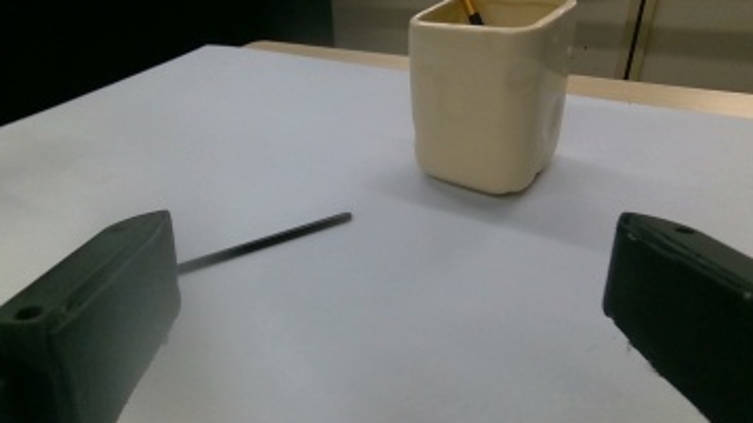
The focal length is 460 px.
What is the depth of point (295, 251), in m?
0.284
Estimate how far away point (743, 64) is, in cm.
119.5
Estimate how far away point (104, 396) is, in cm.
6.6
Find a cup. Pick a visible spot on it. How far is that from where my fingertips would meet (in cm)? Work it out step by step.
Where the fingertips would meet: pixel (384, 223), depth: about 11.2 cm
Cup: pixel (493, 87), depth: about 25.6 cm
Forward = object depth - fingertip depth = 25.6 - 11.2 = 14.4 cm
Right of the fingertips: about 7.2 cm
Down from the fingertips: about -6.8 cm
Total distance = sqrt(forward^2 + right^2 + down^2) = sqrt(14.4^2 + 7.2^2 + (-6.8)^2) = 17.5 cm
